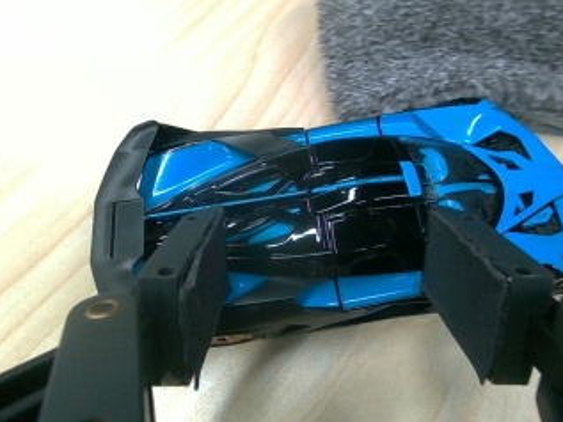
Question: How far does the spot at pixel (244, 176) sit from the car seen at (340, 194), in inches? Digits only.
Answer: 1.2

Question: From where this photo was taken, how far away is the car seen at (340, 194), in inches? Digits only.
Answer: 4.5

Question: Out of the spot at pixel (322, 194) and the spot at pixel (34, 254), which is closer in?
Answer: spot at pixel (322, 194)

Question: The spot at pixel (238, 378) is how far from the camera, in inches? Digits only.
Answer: 4.7

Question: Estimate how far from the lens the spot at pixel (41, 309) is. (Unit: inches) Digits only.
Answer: 5.2

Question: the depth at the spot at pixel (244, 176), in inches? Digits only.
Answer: 4.7

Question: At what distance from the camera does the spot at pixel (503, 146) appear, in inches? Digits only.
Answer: 4.9

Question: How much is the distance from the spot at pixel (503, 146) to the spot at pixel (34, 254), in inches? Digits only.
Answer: 6.6

